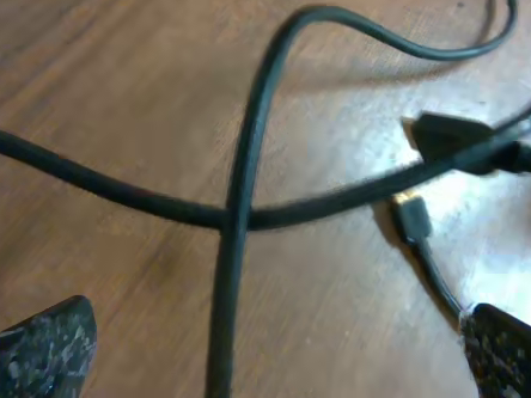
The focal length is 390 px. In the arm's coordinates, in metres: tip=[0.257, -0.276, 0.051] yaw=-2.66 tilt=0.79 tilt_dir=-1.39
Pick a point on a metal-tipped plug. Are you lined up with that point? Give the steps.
Metal-tipped plug: pixel (414, 216)
Where the gripper would land if lowered vertically: (242, 311)
Offset right in the image ~ 0.081 m
Offset up in the image ~ 0.042 m
Image right, in the arm's axes = (cos(yaw), sin(yaw)) = (cos(-2.66), sin(-2.66)) = (-0.886, -0.463)
Image up, in the arm's axes = (-sin(yaw), cos(yaw)) = (0.463, -0.886)
Move = offset right * image right + offset up * image up = 0.081 * (-0.886, -0.463) + 0.042 * (0.463, -0.886) = (-0.052, -0.075) m
Target = tip + move = (0.257, -0.276) + (-0.052, -0.075) = (0.205, -0.351) m
Distance to move = sqrt((-0.052)**2 + (-0.075)**2) = 0.091 m
Lined up (within 0.02 m)? 0.091 >= 0.02, so no
